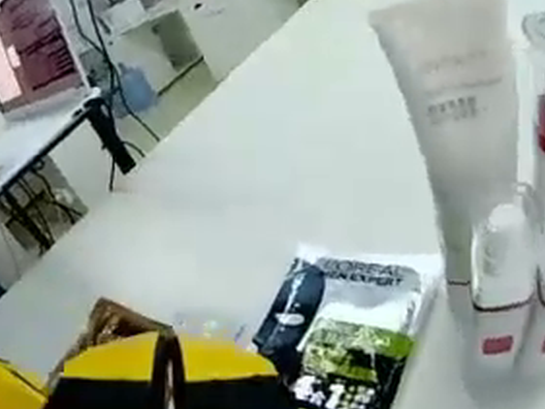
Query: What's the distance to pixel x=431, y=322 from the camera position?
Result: 24.0 cm
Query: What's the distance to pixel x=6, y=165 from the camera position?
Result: 47.5 cm
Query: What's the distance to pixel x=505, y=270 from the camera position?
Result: 13.7 cm
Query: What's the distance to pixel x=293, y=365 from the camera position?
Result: 25.1 cm
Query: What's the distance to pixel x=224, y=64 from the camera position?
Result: 287.4 cm
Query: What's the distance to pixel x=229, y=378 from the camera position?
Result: 8.6 cm
